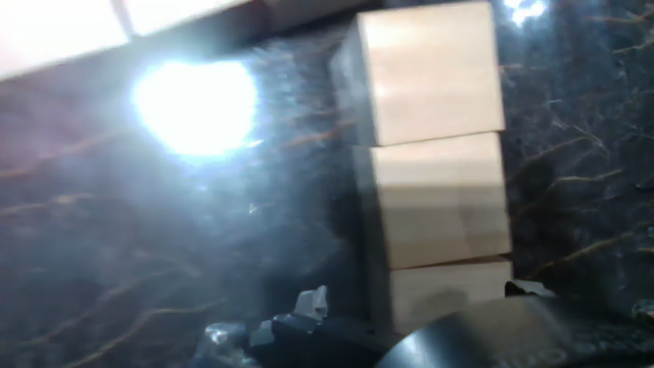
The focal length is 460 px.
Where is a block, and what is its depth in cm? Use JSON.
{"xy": [416, 76], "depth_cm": 21.1}
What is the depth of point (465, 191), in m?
0.220
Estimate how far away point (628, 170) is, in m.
0.292
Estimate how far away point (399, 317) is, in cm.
22.1
